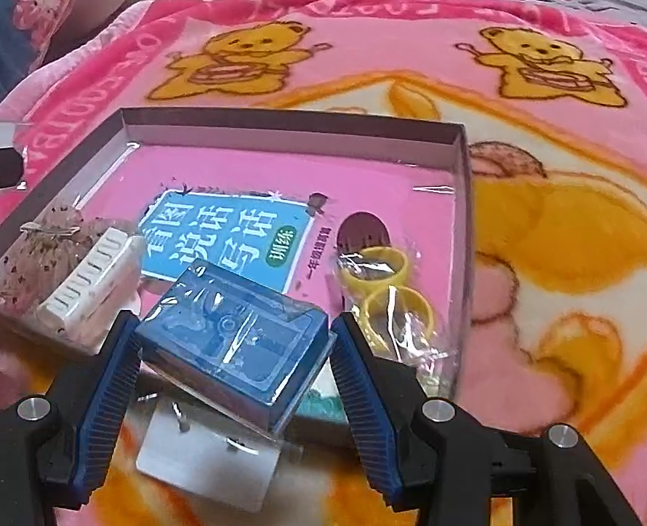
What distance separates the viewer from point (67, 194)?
12.43 inches

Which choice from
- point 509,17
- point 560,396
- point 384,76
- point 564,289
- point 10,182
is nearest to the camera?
point 10,182

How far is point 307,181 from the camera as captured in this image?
32.8cm

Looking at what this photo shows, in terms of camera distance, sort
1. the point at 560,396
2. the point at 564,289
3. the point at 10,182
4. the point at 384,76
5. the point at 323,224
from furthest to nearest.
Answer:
the point at 384,76, the point at 323,224, the point at 564,289, the point at 560,396, the point at 10,182

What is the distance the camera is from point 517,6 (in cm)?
54.3

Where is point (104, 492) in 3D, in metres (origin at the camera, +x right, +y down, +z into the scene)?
(-0.098, 0.114, 0.176)

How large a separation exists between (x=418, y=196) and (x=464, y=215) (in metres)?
0.056

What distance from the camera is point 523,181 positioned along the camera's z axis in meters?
0.317

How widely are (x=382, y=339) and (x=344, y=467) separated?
0.203 feet

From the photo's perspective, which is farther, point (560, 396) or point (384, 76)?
point (384, 76)

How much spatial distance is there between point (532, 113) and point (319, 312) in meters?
0.369

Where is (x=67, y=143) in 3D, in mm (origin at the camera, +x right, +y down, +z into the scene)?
(-266, -123, 400)

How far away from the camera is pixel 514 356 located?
0.741 ft

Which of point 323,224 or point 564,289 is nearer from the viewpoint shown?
point 564,289

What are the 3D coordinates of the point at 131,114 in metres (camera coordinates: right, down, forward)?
(-0.172, -0.134, 0.362)

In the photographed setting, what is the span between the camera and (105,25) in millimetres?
683

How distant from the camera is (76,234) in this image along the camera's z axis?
259 millimetres

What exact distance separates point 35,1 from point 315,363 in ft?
1.988

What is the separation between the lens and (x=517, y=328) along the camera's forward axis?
23.7 cm

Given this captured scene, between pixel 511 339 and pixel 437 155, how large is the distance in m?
0.152

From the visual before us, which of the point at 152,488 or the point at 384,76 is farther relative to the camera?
the point at 384,76

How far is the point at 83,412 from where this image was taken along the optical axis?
0.073m

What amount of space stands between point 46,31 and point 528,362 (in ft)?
2.098
